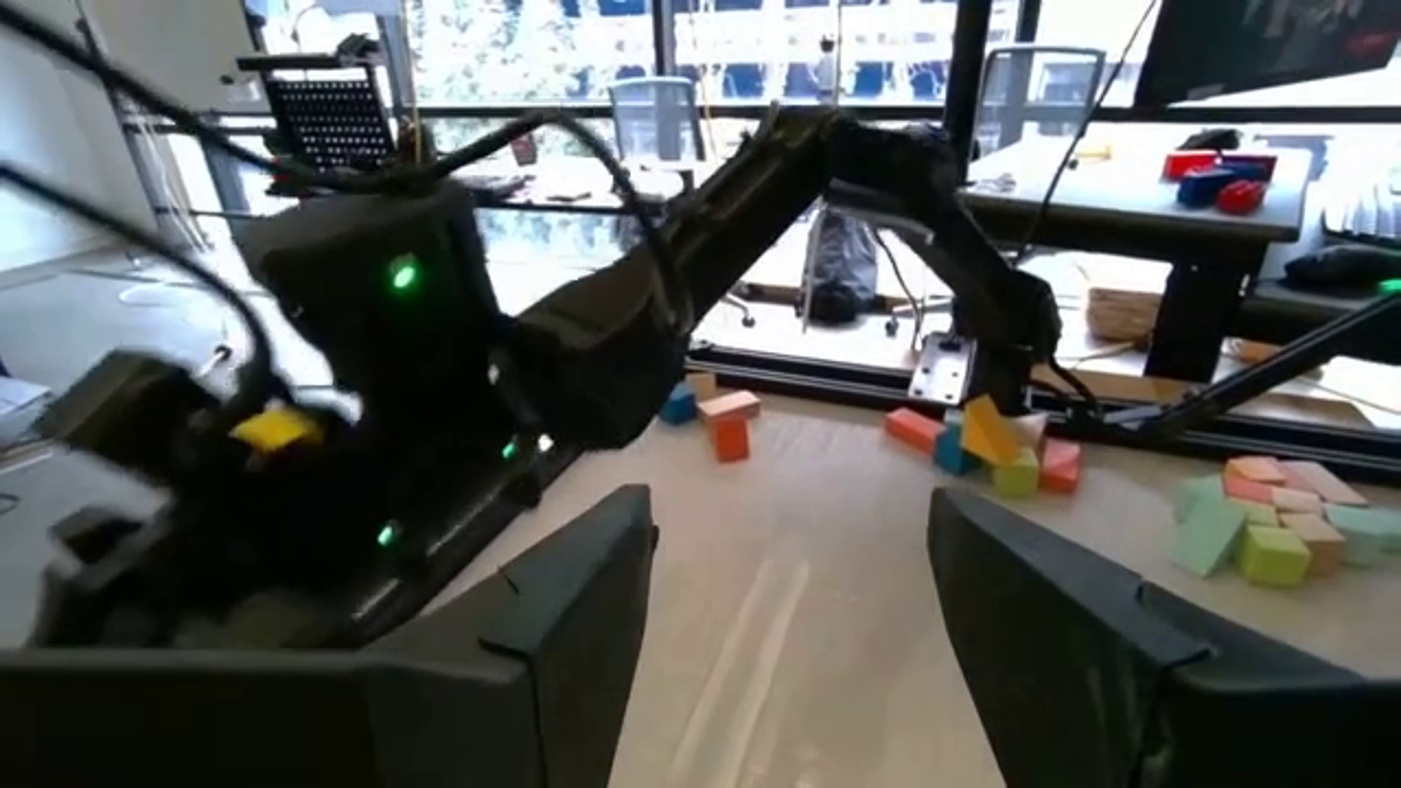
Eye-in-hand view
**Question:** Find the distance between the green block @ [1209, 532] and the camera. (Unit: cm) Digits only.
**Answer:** 51.1

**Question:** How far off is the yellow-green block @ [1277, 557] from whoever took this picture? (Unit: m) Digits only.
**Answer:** 0.479

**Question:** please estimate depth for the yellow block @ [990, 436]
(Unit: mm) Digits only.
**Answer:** 596

